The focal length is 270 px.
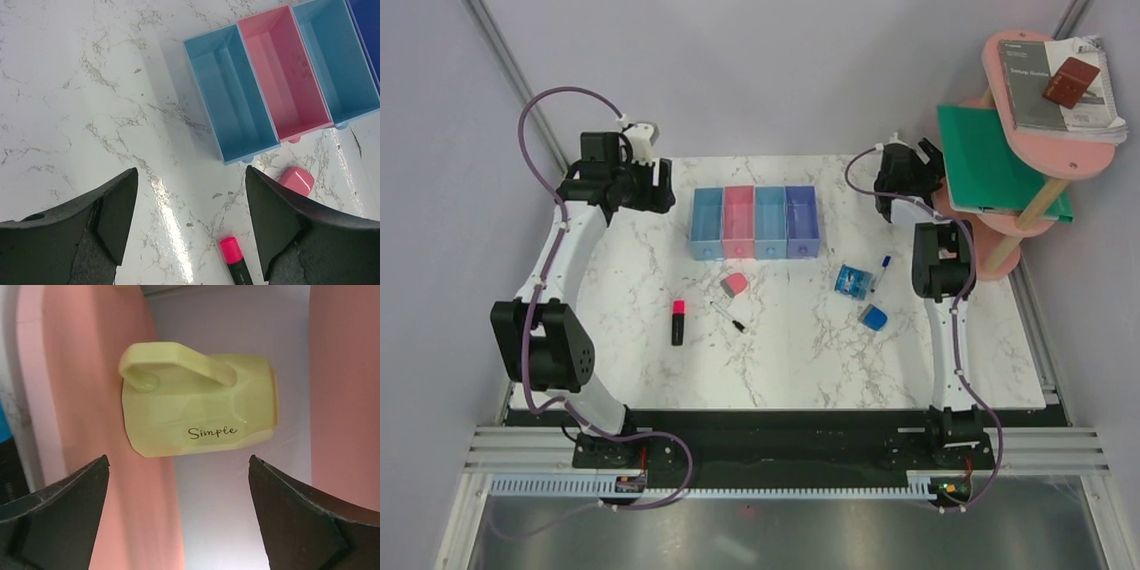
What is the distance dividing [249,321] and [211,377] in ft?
0.509

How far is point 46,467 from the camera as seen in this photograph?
0.141 metres

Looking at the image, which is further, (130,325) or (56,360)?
(130,325)

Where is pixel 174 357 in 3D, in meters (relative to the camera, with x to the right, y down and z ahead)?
(-0.009, -0.043, 0.163)

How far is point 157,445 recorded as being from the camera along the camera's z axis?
0.210m

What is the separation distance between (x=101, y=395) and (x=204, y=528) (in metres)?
0.262

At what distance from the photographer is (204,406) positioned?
190mm

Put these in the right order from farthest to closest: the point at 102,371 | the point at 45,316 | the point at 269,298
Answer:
the point at 269,298
the point at 102,371
the point at 45,316

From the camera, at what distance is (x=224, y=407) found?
189 mm

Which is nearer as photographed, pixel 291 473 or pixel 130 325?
pixel 130 325

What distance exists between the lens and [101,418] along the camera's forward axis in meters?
0.174

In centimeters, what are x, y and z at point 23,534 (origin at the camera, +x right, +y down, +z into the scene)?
(-4.2, 2.7, 6.6)

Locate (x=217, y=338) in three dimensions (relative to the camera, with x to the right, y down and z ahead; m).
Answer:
(0.031, -0.101, 0.307)

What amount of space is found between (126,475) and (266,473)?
11.9 cm

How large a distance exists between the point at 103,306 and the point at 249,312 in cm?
17.3

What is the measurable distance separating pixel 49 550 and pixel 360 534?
0.082 meters

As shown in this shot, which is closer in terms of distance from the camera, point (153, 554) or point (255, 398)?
point (255, 398)

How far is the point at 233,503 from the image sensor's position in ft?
1.154

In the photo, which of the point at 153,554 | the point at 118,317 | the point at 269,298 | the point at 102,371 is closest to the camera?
the point at 102,371

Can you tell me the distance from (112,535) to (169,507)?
0.117 metres

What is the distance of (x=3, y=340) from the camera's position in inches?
5.57

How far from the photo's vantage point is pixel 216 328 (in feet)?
1.001

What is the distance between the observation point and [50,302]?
0.437 ft
